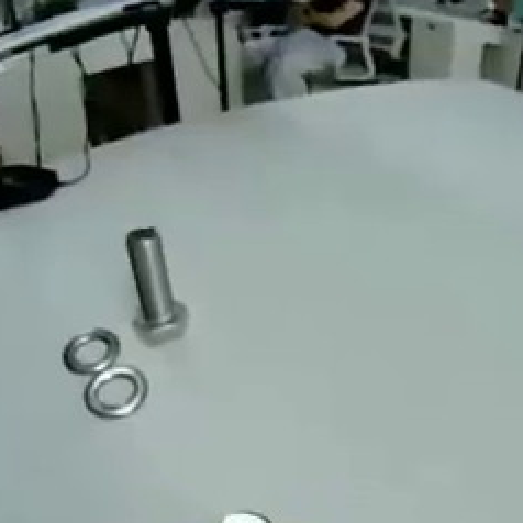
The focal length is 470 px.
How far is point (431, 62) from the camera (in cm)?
268.7
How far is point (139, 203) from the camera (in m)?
0.42
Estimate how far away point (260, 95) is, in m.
2.17
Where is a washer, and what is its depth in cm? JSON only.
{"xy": [104, 337], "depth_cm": 28.3}
